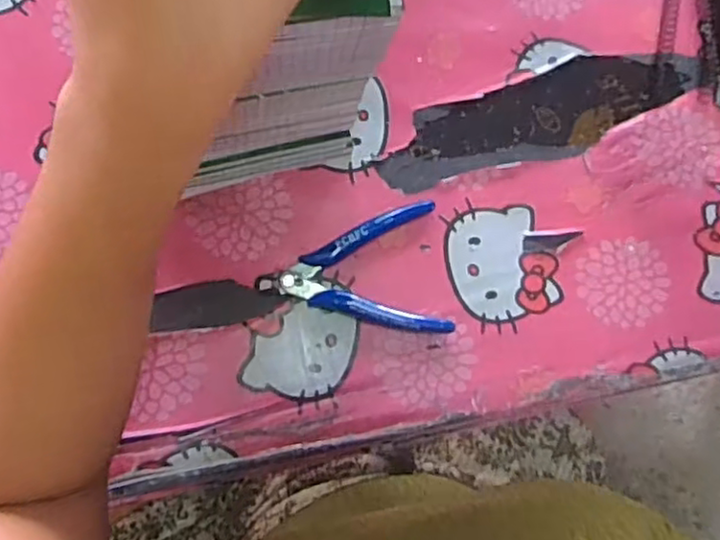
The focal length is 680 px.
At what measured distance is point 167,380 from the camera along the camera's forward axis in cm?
41.6

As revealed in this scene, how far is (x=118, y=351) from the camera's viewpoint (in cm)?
27.9

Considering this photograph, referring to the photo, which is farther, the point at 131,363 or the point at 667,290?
the point at 667,290

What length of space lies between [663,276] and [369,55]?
26.7cm

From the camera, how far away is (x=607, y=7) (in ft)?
1.679

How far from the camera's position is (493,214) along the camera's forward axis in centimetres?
46.6

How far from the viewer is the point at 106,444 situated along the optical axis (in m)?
0.309

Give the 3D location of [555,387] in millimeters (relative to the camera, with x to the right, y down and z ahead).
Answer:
(128, 77, 442)

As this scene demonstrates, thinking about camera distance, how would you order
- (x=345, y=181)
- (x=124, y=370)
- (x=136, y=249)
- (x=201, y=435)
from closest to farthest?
(x=136, y=249) → (x=124, y=370) → (x=201, y=435) → (x=345, y=181)

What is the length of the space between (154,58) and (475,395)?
1.013 feet

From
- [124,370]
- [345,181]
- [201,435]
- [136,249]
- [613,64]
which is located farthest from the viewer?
[613,64]

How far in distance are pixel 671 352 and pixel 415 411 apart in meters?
0.182

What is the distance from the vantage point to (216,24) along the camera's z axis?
0.648 feet

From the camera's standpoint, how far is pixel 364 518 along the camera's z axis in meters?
0.296

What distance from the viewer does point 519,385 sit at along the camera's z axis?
17.32 inches

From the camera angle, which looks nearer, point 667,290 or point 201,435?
point 201,435

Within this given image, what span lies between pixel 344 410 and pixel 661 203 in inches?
10.55

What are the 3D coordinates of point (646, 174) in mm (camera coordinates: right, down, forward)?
(205, -69, 484)

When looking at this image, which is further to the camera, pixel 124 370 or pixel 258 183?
pixel 258 183

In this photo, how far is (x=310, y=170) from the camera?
0.455 metres

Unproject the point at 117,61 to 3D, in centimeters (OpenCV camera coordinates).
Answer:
(-7.1, -6.1, 19.9)

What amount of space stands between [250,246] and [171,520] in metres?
0.234

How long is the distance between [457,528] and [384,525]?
0.032 metres
